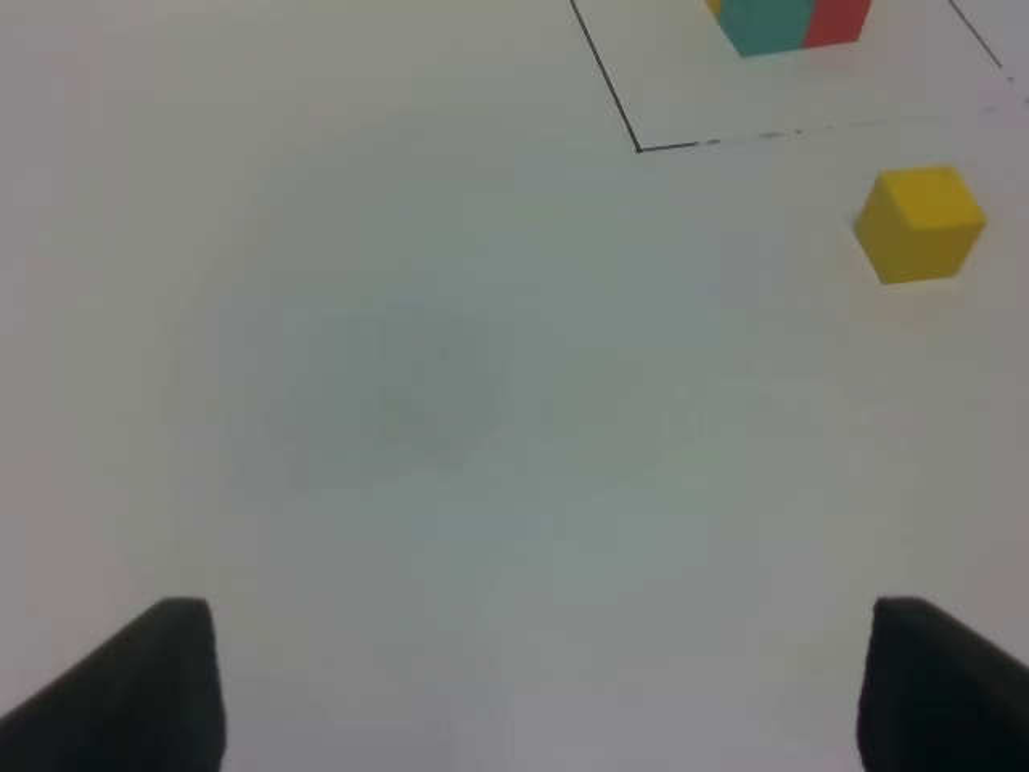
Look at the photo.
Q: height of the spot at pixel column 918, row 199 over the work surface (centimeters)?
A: 3.9 centimetres.
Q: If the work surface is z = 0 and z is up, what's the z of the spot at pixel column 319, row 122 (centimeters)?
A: 0.0 centimetres.
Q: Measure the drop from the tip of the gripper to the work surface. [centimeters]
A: 24.0 centimetres.
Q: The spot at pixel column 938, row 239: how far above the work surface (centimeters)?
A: 3.1 centimetres.
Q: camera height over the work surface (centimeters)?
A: 35.8 centimetres.
